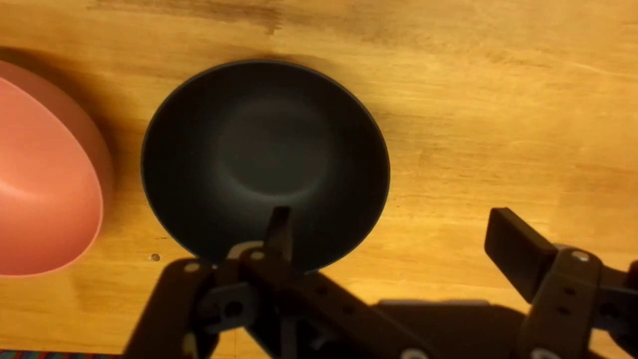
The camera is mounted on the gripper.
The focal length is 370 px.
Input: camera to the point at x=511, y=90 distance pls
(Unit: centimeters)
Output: Approximately 29.3 centimeters
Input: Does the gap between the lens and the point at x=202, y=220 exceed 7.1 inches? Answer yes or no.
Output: Yes
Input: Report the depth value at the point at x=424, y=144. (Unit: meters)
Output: Approximately 0.313 meters
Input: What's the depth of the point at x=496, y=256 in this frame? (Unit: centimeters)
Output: Approximately 15.2 centimeters
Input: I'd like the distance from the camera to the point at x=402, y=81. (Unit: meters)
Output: Approximately 0.287 meters
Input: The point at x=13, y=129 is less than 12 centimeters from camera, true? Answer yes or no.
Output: No
